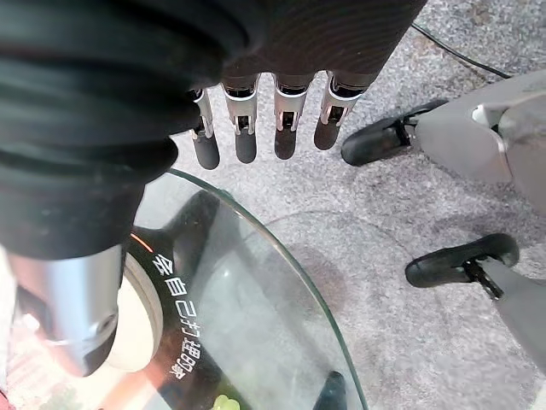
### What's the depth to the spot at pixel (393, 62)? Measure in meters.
Roughly 0.504 m.

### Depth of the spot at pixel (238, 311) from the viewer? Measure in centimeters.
Roughly 28.8 cm.

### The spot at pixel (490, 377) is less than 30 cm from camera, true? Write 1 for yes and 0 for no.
0

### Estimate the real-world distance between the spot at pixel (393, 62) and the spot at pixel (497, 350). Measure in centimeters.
Roughly 65.2 cm.

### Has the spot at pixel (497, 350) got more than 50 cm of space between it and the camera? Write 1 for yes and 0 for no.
1

